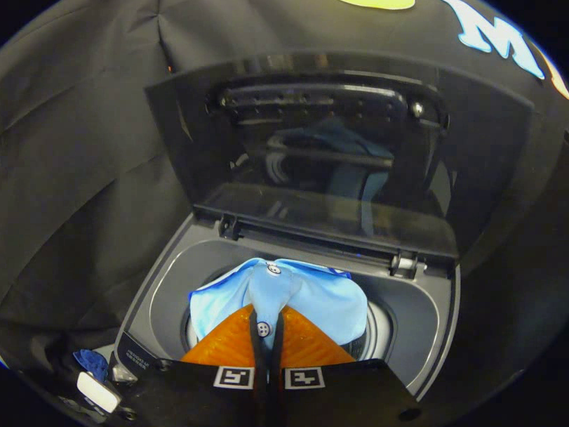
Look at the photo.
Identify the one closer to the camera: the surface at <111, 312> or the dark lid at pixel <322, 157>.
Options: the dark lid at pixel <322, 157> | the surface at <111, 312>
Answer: the dark lid at pixel <322, 157>
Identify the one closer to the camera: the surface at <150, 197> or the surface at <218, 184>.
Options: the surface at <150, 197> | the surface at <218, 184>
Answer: the surface at <218, 184>
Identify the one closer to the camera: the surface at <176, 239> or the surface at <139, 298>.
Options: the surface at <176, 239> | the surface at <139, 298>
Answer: the surface at <139, 298>
